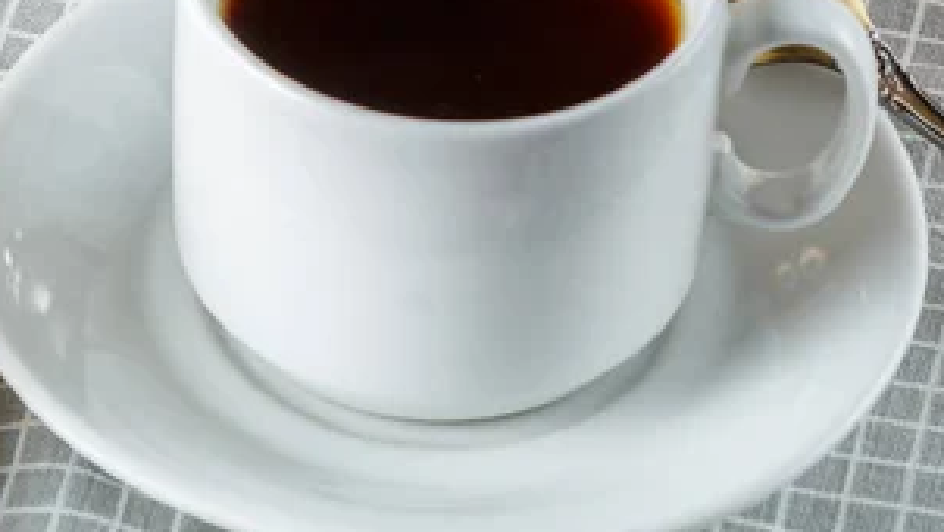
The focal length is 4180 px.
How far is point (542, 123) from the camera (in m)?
0.590
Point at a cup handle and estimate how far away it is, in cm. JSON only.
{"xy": [851, 123], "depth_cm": 63.3}
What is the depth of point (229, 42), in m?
0.602
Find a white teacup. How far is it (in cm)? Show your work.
Pixel: (476, 195)
Opposite edges: (176, 201), (870, 64)
Size in pixels = √((870 − 176)² + (201 − 64)²) = 707 px
Real size ≈ 10.3 cm
Depth = focal length × real size ÷ size in pixels = 4180 × 10.3 ÷ 707 = 60.9 cm
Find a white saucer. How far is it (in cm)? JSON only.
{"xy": [389, 477], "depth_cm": 61.2}
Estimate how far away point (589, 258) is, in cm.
60.9
